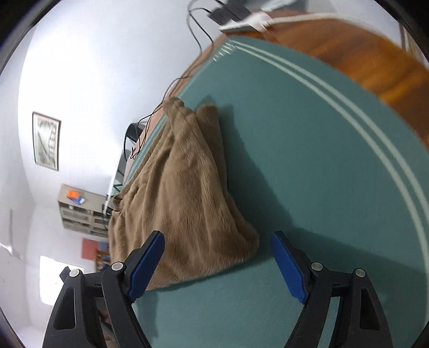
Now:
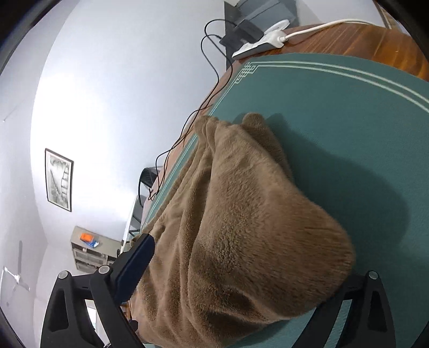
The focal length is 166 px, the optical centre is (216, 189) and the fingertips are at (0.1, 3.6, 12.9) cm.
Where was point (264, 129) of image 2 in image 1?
[212, 124]
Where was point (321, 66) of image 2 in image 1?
[284, 64]
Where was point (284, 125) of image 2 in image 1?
[231, 119]
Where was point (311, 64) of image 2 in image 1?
[277, 59]
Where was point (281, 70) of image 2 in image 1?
[252, 59]
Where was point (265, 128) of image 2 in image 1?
[213, 123]
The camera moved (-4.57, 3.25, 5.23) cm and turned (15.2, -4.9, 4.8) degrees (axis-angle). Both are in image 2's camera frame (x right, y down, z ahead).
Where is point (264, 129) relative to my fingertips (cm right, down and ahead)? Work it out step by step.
Same point in image 1: (212, 124)
Lens distortion: too large to triangulate
Depth: about 15.4 cm
Right of the camera: about 4.9 cm
Down from the camera: about -6.1 cm
From the fingertips = (right, down, depth) - fingertips = (4.9, -6.1, 15.4) - (0.1, 3.6, 12.9) = (4.8, -9.7, 2.5) cm
Between the fingers? no
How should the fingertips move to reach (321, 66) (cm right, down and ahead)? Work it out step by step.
Same point in image 1: (284, 64)
Lens distortion: too large to triangulate
Depth: about 13.6 cm
Right of the camera: about 13.8 cm
Down from the camera: about -16.1 cm
From the fingertips = (right, down, depth) - fingertips = (13.8, -16.1, 13.6) - (0.1, 3.6, 12.9) = (13.7, -19.7, 0.7) cm
Between the fingers? no
